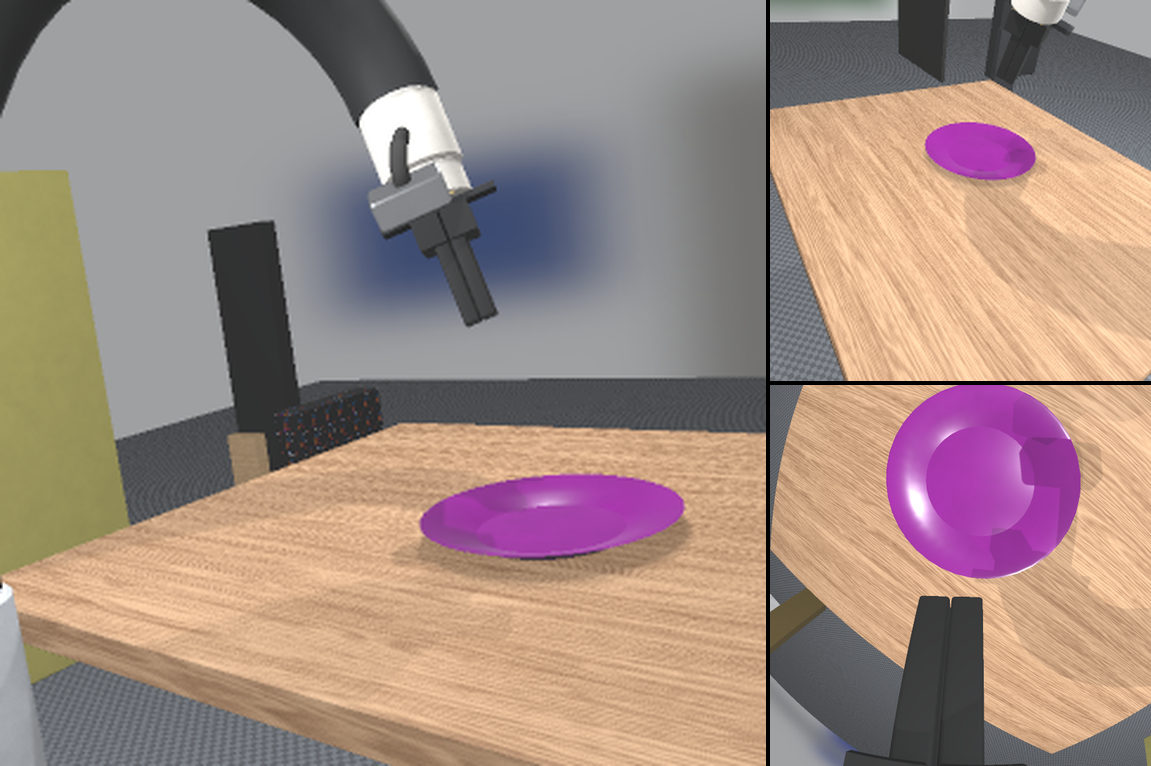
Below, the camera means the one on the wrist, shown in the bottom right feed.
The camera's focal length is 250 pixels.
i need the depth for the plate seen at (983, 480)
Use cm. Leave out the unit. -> 24.3
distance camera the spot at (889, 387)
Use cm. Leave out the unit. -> 23.1
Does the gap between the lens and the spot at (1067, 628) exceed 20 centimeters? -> yes
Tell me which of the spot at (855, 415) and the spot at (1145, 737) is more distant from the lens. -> spot at (1145, 737)
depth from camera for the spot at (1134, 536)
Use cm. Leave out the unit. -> 21.4
